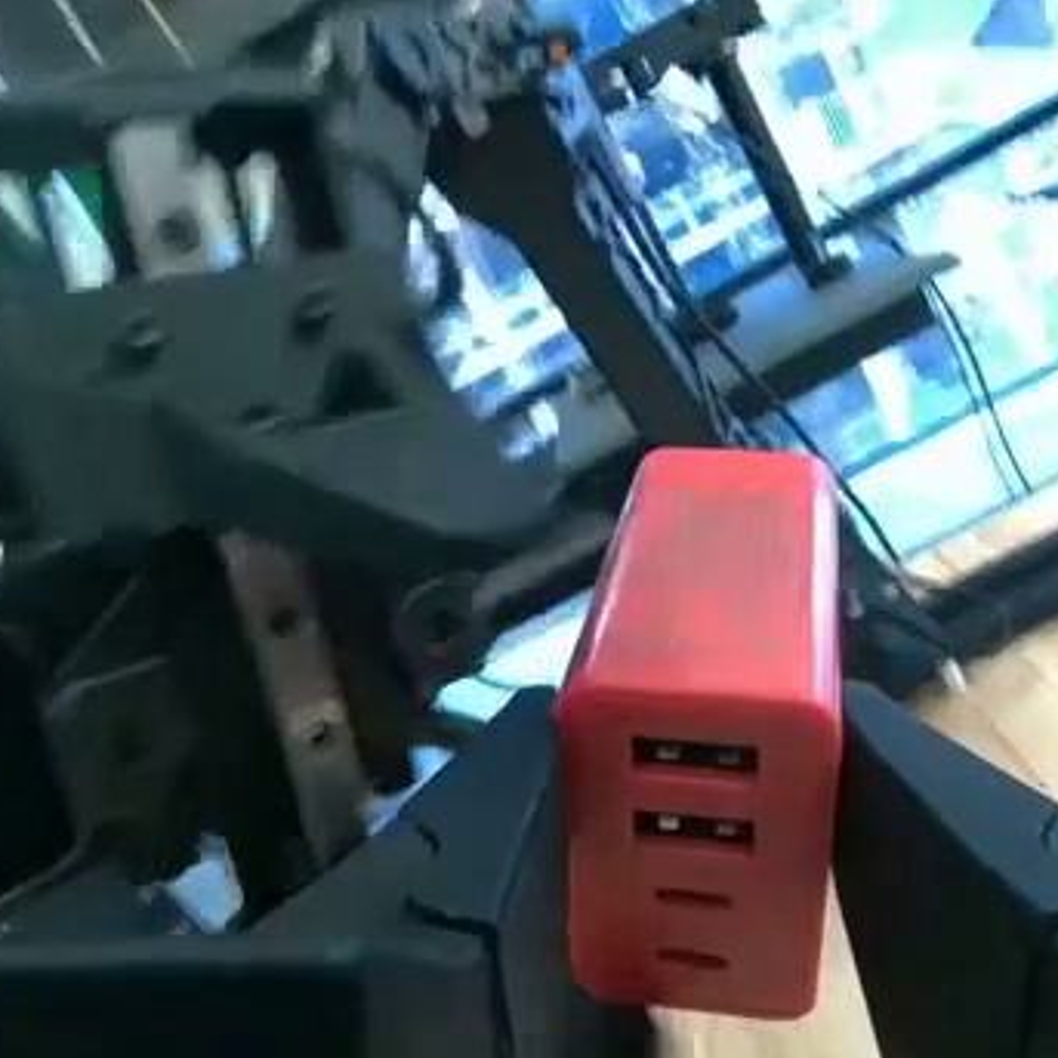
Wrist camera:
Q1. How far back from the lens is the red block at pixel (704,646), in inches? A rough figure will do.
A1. 4 inches

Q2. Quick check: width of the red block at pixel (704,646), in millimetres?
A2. 25 millimetres

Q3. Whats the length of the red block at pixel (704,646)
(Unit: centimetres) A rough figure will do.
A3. 6 centimetres

